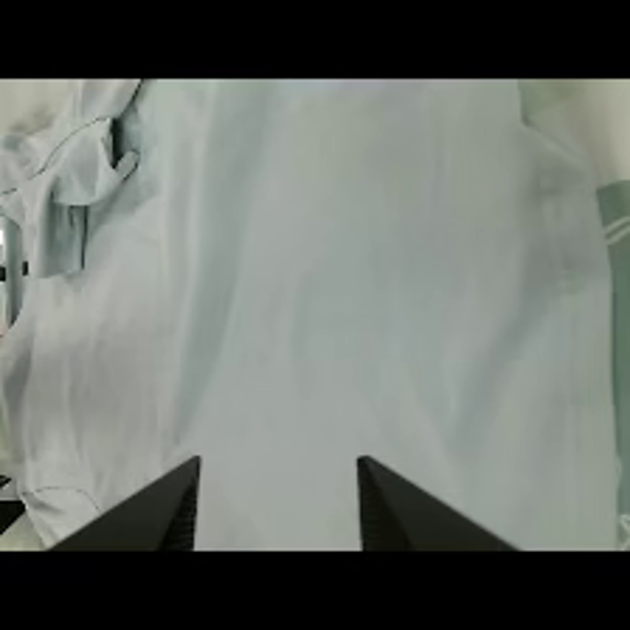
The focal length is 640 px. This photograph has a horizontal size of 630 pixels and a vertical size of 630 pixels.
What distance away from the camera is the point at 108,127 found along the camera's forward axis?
517 millimetres

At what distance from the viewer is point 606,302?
271mm

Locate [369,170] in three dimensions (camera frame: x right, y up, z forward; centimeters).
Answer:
(5.3, 9.9, 35.4)

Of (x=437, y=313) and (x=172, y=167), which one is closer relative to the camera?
(x=437, y=313)

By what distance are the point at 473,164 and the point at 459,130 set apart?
19mm

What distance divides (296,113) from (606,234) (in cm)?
19.6

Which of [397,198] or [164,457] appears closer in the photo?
[397,198]

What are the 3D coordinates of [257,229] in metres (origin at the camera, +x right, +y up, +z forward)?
(-0.011, 0.079, 0.418)

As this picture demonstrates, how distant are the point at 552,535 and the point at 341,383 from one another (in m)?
0.135

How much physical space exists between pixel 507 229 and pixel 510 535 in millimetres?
145

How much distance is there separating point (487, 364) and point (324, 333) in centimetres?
10.4

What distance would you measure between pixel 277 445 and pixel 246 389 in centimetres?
4.7

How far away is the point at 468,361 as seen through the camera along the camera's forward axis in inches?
12.48

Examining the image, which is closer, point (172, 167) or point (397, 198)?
point (397, 198)

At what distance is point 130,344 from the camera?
0.538 m

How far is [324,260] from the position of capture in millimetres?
381

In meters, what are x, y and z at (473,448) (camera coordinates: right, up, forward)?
(0.100, -0.049, 0.320)

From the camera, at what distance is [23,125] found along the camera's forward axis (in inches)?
26.19

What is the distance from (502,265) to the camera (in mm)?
301

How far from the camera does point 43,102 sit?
24.88 inches

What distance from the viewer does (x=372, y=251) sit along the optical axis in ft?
1.166
